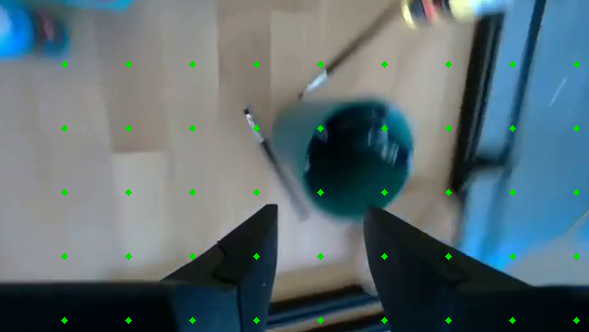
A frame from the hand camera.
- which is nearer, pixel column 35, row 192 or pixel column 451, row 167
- Pixel column 35, row 192
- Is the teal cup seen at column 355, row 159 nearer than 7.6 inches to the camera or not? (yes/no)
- No
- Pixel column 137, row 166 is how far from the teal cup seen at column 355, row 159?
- 7.5 inches
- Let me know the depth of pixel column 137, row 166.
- 10.9 inches
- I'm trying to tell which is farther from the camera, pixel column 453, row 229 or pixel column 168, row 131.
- Pixel column 453, row 229
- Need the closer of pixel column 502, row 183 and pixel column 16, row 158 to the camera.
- Pixel column 16, row 158
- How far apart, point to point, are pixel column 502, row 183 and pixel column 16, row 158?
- 21.1 inches
